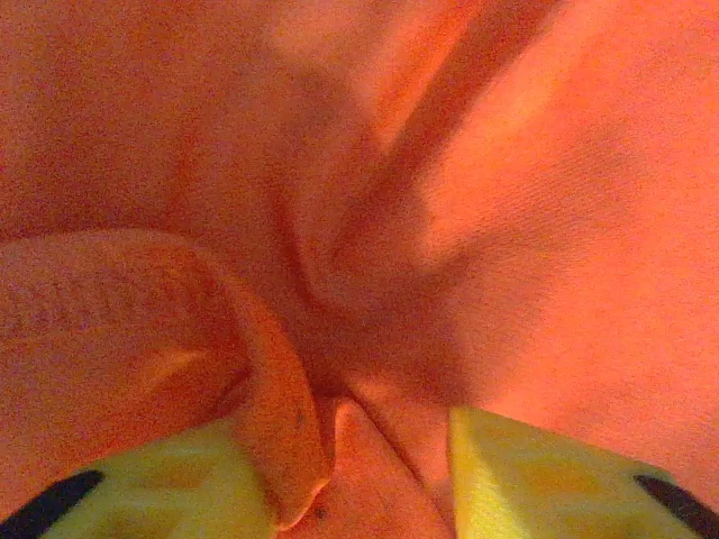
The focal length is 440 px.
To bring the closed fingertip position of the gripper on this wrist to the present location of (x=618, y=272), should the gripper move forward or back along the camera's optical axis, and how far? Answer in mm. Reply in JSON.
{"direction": "forward", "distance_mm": 20}

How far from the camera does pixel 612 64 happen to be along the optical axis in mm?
102

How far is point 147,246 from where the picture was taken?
3.36 inches

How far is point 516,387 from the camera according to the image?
0.12m

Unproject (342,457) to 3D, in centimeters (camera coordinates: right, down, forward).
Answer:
(-0.4, 4.3, 9.9)

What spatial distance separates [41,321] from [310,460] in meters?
0.06

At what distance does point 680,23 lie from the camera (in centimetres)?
10.2

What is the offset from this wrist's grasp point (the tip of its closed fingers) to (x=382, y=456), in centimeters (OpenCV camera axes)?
(0.4, 1.0, 0.9)

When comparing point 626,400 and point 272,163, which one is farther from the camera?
point 626,400

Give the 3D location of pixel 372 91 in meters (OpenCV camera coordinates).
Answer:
(0.003, -0.039, 0.095)

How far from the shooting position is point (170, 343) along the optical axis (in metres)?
0.09

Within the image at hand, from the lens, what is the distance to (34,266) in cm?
8.1

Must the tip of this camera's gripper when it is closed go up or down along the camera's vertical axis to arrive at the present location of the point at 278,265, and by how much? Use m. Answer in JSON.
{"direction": "up", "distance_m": 0.035}

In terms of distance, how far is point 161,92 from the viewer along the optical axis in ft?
0.29

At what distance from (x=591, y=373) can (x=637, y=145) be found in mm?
60

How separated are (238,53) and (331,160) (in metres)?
0.03

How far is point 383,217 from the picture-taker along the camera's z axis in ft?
0.33

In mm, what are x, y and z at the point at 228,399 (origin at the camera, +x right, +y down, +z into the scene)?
(-28, 28, 93)

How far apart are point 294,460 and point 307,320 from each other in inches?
1.24

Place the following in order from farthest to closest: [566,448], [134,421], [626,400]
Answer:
[626,400] → [134,421] → [566,448]

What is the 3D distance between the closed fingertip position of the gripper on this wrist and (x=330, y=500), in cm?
2.1

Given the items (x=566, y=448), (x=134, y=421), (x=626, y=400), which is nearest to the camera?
(x=566, y=448)

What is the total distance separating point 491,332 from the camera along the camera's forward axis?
11.1 centimetres

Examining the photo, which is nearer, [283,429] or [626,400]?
[283,429]

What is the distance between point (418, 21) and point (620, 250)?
7.5 cm

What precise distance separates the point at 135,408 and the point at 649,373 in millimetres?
131
